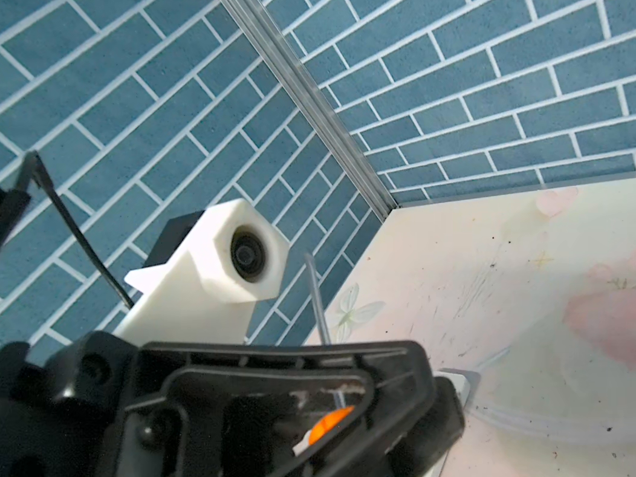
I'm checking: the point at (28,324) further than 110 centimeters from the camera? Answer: no
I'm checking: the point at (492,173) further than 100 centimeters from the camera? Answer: no
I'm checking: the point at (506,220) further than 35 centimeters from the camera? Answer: yes
